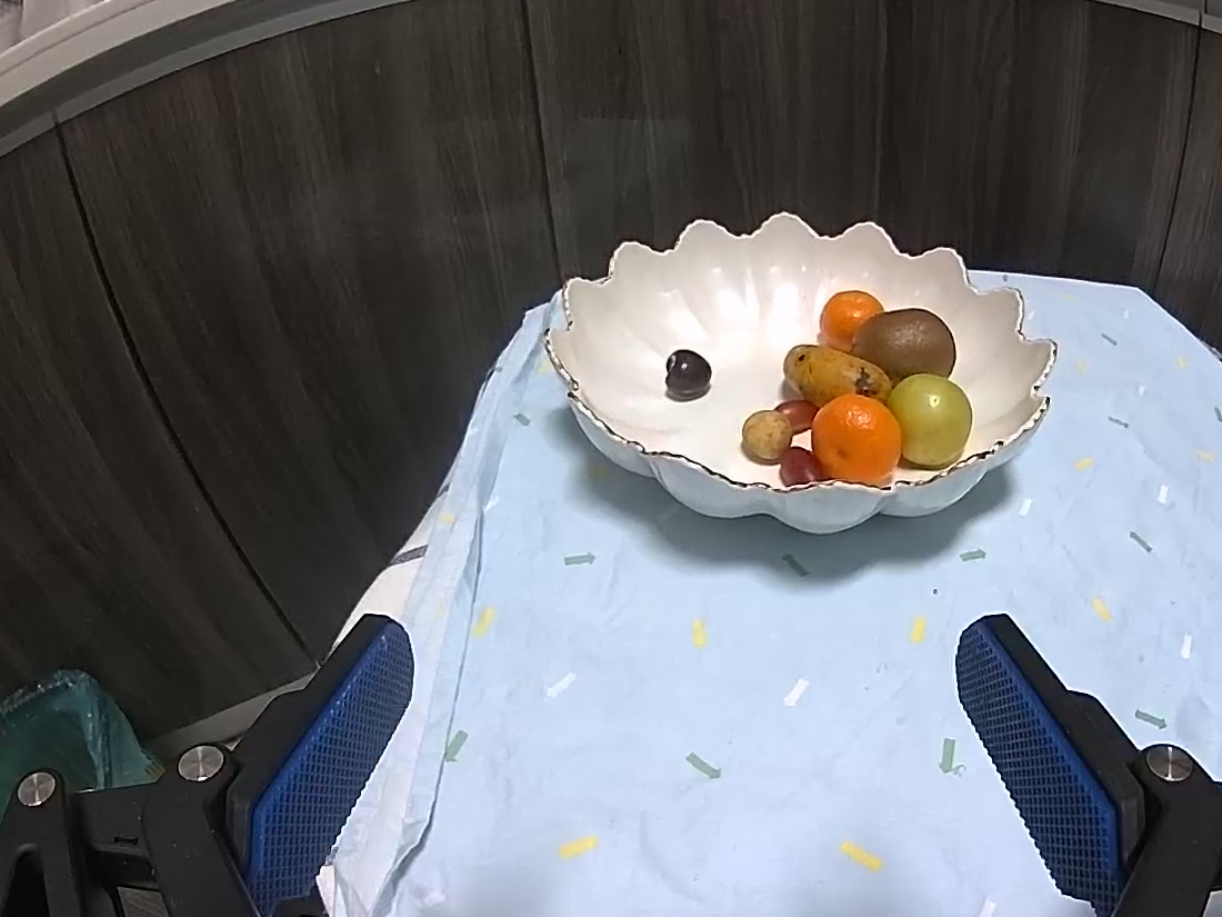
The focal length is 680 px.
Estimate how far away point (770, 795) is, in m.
0.223
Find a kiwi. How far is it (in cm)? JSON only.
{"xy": [904, 340], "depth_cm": 37.9}
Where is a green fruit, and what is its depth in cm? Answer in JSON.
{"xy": [929, 418], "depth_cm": 33.3}
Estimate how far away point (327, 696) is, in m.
0.080
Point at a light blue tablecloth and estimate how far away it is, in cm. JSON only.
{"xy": [749, 729], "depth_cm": 24.7}
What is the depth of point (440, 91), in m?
0.483
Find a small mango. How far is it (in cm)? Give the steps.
Pixel: (834, 374)
Edge pixels: (783, 375), (887, 375)
Size in the image = 887 − 783 = 104 px
Actual size ≈ 5.8 cm
Distance from the camera = focal length × actual size ÷ size in the image = 680 × 5.8 ÷ 104 = 37.9 cm
